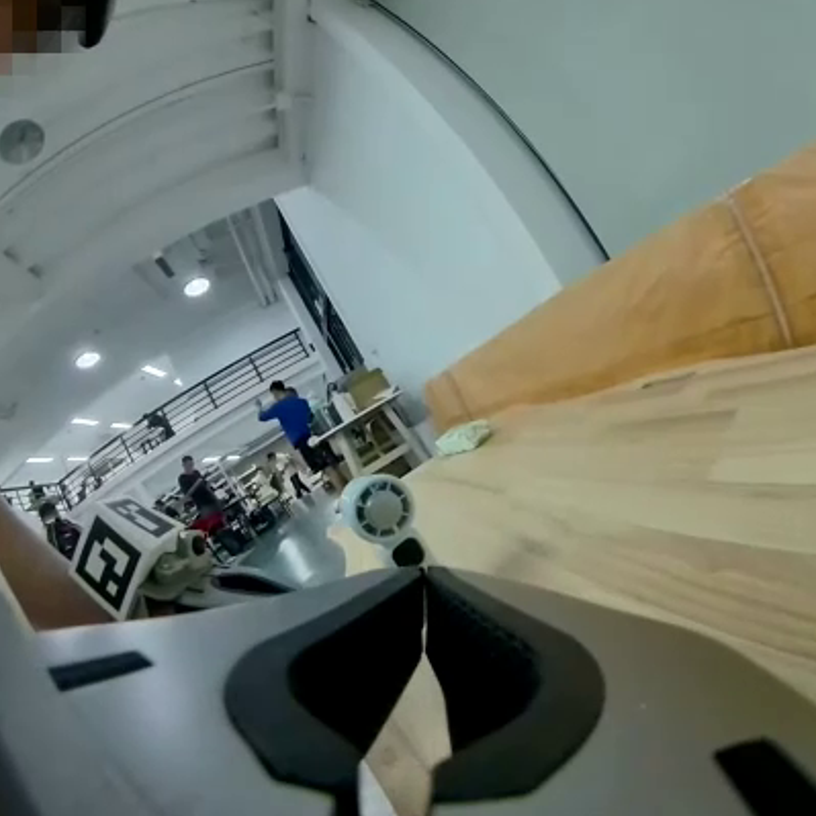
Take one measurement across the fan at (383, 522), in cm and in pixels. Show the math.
Actual size ≈ 5.1 cm
Endpoints: (353, 529), (411, 516)
Apparent size = √((411 - 353)² + (529 - 516)²) = 59 px
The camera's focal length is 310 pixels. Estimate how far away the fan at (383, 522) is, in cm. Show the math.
Distance from the camera = focal length · actual size / apparent size = 310 · 5.1 / 59 = 26.8 cm
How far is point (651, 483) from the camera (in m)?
0.305
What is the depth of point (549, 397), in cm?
93.3
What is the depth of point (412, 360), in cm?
192.7
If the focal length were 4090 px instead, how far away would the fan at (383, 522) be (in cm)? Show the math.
Distance from the camera = focal length · actual size / apparent size = 4090 · 5.1 / 59 = 353.5 cm
